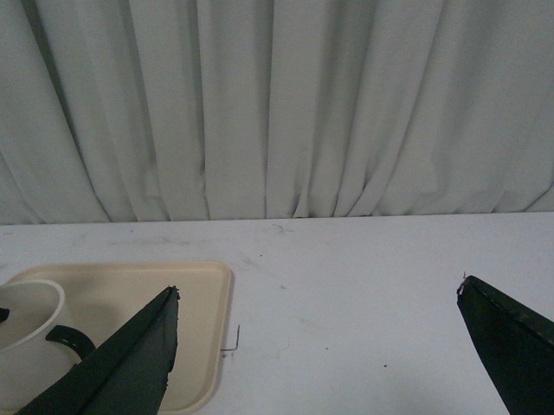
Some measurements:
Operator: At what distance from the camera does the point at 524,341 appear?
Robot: Approximately 7.6cm.
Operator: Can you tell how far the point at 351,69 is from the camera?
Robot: Depth: 48.1cm.
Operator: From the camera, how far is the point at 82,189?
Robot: The point at 82,189 sits about 57.2cm away.
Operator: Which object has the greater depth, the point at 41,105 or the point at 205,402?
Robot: It's the point at 41,105.
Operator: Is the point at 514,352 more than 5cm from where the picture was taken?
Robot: yep
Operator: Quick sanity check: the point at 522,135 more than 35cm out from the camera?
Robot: yep
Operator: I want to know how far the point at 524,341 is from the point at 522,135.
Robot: approx 57.0cm
